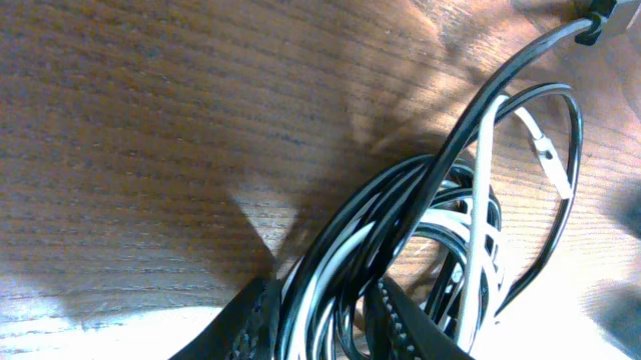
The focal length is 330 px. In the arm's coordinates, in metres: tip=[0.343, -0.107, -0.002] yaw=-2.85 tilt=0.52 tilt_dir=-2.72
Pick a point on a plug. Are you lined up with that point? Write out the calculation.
Plug: at (615, 24)
Where the gripper would land: (319, 295)
Offset right in the image ≈ 0.125 m
Offset up in the image ≈ 0.076 m
Image right, in the arm's axes = (cos(yaw), sin(yaw)) = (cos(-2.85), sin(-2.85)) = (-0.958, -0.287)
Image up, in the arm's axes = (-sin(yaw), cos(yaw)) = (0.287, -0.958)
Move = offset right × image right + offset up × image up = 0.125 × (-0.958, -0.287) + 0.076 × (0.287, -0.958) = (-0.098, -0.109) m
New position = tip + move = (0.343, -0.107) + (-0.098, -0.109) = (0.245, -0.216) m
Distance to move = √((-0.098)² + (-0.109)²) = 0.147 m
Lined up (within 0.02 m)? 0.147 ≥ 0.02, so no
